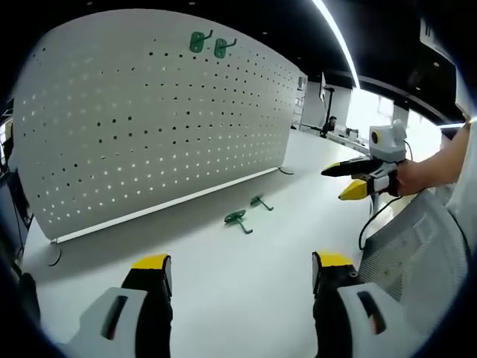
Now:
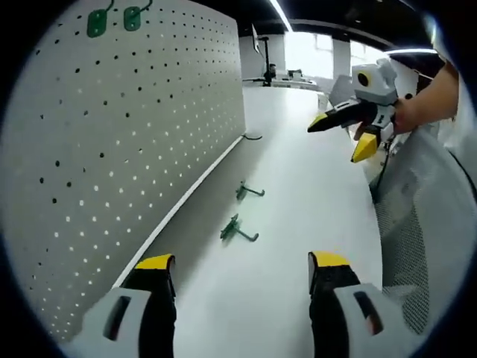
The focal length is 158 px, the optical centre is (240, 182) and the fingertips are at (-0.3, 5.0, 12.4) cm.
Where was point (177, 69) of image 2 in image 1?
[242, 96]
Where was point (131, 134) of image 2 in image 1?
[185, 127]
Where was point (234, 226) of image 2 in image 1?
[238, 218]
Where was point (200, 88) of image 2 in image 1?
[255, 116]
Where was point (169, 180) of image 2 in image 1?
[198, 172]
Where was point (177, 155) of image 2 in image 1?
[212, 157]
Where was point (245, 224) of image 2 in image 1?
[247, 222]
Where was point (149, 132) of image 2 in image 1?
[199, 131]
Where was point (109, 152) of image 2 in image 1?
[165, 131]
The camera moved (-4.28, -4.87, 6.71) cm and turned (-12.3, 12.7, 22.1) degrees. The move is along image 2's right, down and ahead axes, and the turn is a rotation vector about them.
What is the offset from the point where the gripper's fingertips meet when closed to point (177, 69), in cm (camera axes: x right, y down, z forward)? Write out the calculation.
In image 1: (242, 96)
Lens distortion: too large to triangulate
Estimated depth ≈ 18.3 cm
Right of the camera ≈ -9.6 cm
Down from the camera ≈ -17.3 cm
Offset = (right, down, depth) − fingertips = (-9.6, -17.3, 18.3) − (-0.3, 5.0, 12.4) = (-9.3, -22.3, 5.9) cm
Would the fingertips close on that exact spot? no
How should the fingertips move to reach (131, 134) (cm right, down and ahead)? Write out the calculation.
In image 1: (185, 127)
Lens distortion: too large to triangulate
Estimated depth ≈ 15.3 cm
Right of the camera ≈ -13.3 cm
Down from the camera ≈ -5.8 cm
Offset = (right, down, depth) − fingertips = (-13.3, -5.8, 15.3) − (-0.3, 5.0, 12.4) = (-13.0, -10.8, 2.9) cm
Would the fingertips close on that exact spot? no
